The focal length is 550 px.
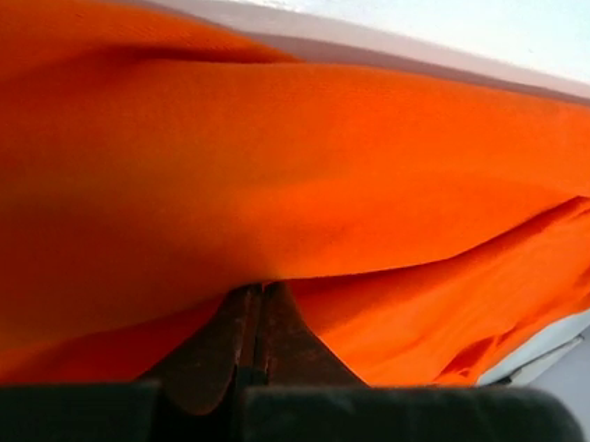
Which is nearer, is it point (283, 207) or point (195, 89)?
point (195, 89)

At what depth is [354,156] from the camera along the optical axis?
11.7cm

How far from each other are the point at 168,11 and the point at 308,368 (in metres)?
0.058

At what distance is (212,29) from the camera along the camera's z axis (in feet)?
0.288

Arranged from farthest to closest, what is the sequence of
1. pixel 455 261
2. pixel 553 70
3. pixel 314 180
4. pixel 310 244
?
pixel 455 261 > pixel 553 70 > pixel 310 244 > pixel 314 180

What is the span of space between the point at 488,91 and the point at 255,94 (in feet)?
0.242

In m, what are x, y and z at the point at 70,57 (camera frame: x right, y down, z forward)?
(-0.033, -0.024, 0.078)

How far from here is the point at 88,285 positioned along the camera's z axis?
0.108 meters

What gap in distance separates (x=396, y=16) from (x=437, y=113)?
2.6 cm

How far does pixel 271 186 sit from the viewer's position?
4.38 inches

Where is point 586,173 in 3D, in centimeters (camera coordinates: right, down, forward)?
(9.9, -1.6, 18.5)

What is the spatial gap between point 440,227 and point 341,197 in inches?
2.05

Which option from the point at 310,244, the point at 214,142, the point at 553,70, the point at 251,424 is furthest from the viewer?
the point at 553,70

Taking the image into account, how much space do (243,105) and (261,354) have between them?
0.140 ft

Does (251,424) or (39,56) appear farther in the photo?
(39,56)

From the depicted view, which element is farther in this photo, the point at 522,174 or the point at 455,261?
the point at 455,261

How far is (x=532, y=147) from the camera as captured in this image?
6.17 inches

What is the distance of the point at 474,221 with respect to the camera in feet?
0.587

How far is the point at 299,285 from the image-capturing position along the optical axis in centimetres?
16.0

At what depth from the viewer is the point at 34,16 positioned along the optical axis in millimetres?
71

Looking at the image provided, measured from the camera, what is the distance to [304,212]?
12.6 centimetres

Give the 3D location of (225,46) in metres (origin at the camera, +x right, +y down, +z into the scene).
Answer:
(-0.012, -0.029, 0.091)

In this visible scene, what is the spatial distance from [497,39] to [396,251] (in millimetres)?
64
